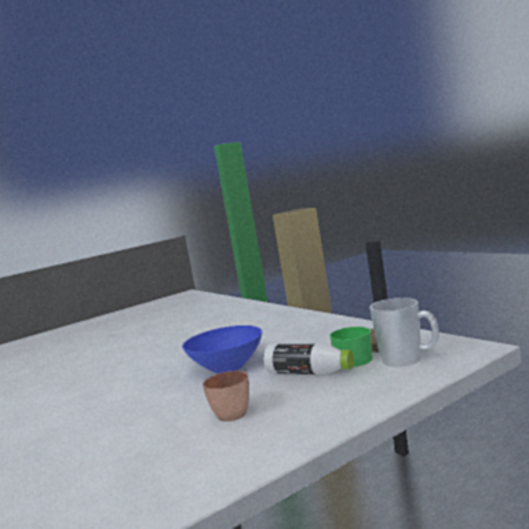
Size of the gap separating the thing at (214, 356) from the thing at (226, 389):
105 mm
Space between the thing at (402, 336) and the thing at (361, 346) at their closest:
9 mm
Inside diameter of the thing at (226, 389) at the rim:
61 mm
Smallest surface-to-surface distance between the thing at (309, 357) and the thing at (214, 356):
33 mm
